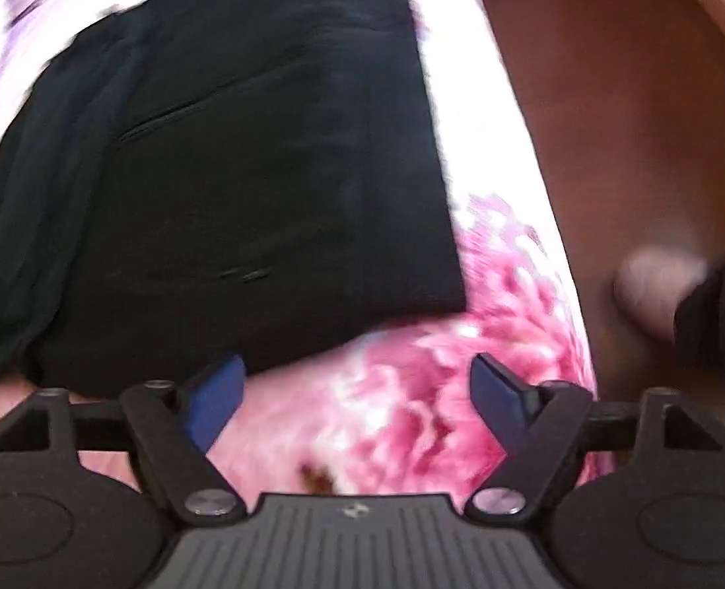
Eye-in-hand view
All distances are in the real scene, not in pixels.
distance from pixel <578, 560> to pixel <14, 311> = 49.5 cm.
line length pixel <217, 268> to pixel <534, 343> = 19.6 cm.
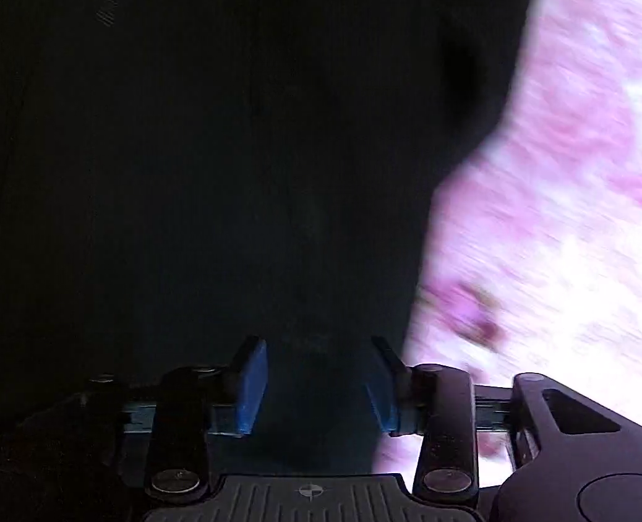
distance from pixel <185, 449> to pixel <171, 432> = 0.7 cm.
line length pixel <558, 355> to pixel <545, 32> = 20.5 cm.
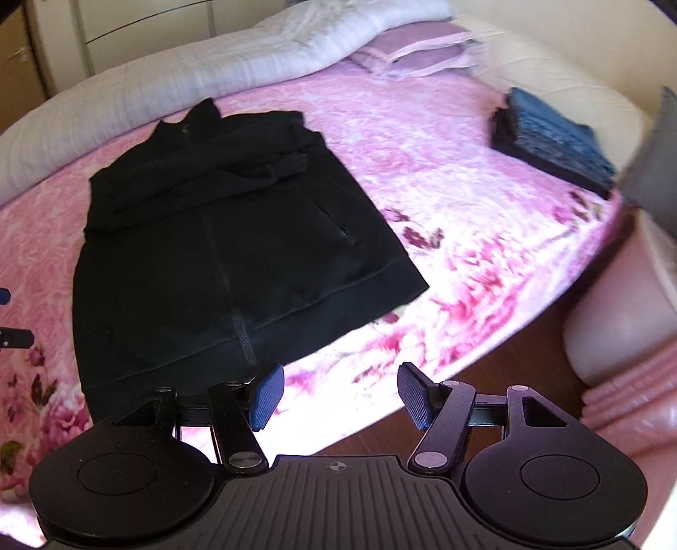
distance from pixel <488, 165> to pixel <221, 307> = 57.1 cm.
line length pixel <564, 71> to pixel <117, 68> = 145.6 cm.
